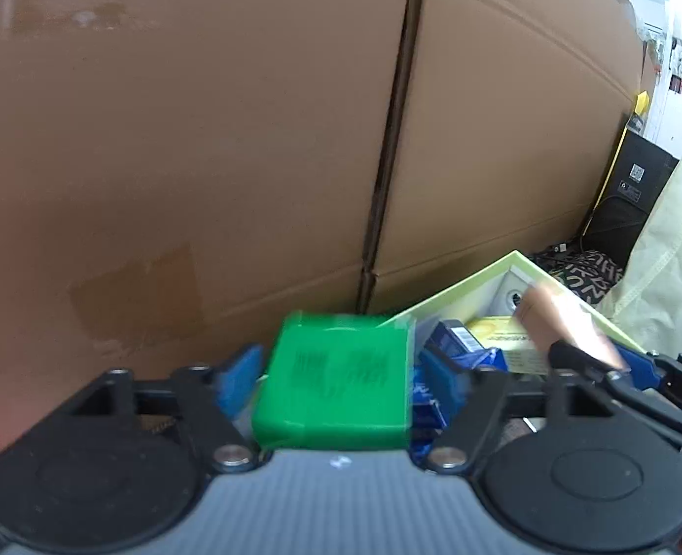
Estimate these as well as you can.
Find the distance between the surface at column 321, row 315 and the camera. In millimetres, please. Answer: Roughly 282 millimetres from the viewpoint.
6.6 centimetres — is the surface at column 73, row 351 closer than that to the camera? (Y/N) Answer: N.
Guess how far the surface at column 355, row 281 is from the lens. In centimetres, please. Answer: 28.3 centimetres, roughly.
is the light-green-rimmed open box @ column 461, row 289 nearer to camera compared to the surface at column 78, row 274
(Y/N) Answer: N.
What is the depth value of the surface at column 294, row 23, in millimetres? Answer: It's 142 millimetres away.
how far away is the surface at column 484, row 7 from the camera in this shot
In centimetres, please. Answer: 19.2 centimetres or so.
